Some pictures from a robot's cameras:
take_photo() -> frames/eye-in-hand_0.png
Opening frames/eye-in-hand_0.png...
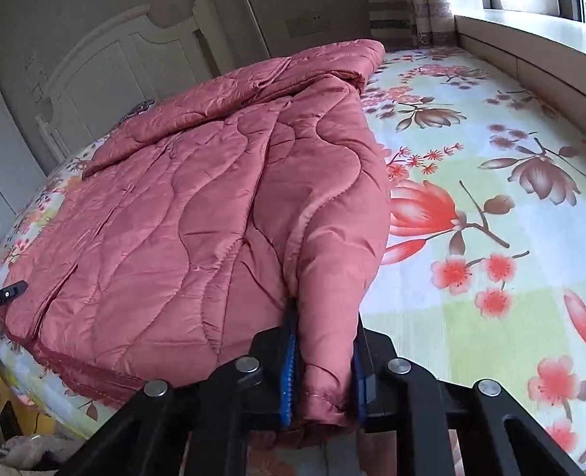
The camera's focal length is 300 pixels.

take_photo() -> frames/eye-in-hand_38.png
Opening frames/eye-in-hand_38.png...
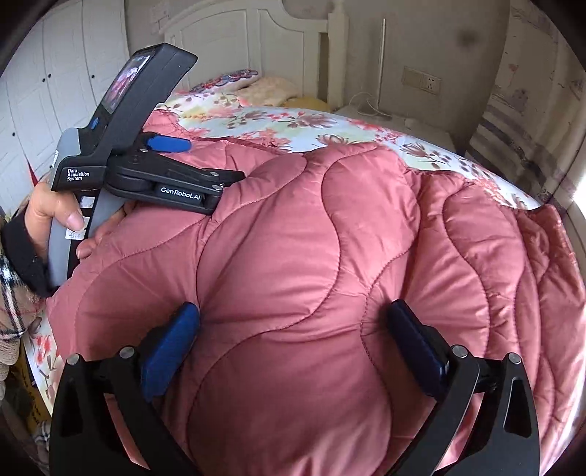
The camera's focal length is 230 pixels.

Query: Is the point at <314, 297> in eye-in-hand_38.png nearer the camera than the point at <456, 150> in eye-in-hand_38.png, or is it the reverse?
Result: the point at <314, 297> in eye-in-hand_38.png
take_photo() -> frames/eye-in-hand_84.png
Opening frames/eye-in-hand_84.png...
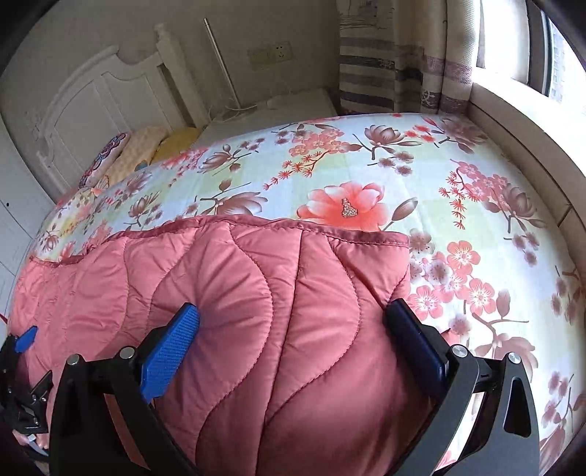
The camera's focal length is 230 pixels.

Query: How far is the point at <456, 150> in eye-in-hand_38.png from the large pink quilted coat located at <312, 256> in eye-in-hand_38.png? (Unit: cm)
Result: roughly 91.4 centimeters
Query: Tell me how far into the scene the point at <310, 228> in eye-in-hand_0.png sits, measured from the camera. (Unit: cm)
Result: roughly 13.4 centimeters
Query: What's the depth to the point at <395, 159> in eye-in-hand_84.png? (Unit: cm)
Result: roughly 20.3 centimeters
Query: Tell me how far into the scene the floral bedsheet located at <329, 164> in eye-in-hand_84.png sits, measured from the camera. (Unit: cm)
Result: roughly 21.6 centimeters
